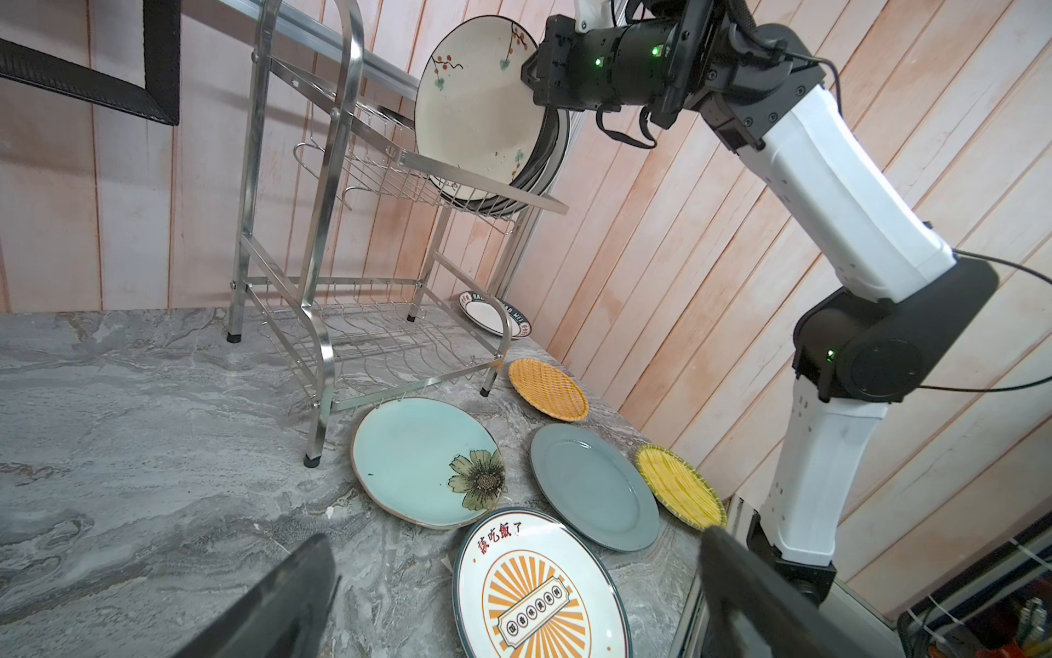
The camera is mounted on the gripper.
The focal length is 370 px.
Input: If the steel dish rack @ x=363, y=355 must end up exactly halfway across the photo, which way does it travel, left or right?
Output: right
Input: Would shoving the steel dish rack @ x=363, y=355 leftward bring it closer to the middle of the picture?
Output: no
